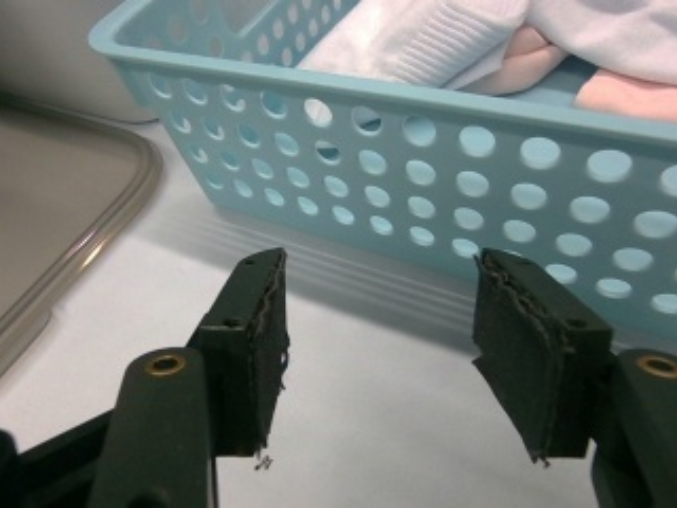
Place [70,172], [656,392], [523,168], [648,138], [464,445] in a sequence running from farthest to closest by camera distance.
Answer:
[70,172]
[464,445]
[523,168]
[648,138]
[656,392]

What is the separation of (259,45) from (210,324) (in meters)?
0.18

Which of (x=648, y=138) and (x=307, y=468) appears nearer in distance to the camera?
(x=648, y=138)

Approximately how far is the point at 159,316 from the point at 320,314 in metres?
0.06

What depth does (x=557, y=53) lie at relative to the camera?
21.8 cm

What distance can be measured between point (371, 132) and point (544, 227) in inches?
2.17

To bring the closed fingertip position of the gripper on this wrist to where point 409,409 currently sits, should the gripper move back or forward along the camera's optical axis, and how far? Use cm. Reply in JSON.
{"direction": "forward", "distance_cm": 3.3}

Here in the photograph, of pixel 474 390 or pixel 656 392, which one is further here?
pixel 474 390

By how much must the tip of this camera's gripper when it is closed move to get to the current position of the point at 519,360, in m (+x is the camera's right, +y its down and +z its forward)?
(0.023, 0.011, -0.030)

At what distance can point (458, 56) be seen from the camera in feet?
0.66

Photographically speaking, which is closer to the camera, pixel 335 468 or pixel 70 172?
pixel 335 468

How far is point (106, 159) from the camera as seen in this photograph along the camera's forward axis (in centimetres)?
24.3

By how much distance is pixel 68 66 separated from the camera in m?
0.23

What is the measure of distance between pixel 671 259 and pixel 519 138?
2.08 inches

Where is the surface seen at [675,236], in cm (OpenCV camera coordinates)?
(8.2, -0.4, 11.0)

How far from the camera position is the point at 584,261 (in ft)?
0.43

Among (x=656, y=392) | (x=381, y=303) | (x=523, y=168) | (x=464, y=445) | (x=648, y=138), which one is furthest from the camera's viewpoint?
(x=381, y=303)

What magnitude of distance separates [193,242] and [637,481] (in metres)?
0.18

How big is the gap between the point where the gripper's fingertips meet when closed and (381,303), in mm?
59

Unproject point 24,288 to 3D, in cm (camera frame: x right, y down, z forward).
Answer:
(-13.6, 1.5, 19.7)

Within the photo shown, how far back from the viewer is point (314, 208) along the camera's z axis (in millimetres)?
174

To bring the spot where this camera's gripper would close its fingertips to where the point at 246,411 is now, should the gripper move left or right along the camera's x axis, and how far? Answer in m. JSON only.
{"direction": "left", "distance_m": 0.024}

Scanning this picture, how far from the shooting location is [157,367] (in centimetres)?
6.9

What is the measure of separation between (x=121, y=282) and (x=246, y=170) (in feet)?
0.24

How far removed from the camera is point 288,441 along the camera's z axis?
14.5cm

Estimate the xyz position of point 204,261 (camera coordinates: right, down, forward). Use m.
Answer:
(-0.057, 0.003, 0.194)

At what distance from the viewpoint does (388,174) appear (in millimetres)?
139
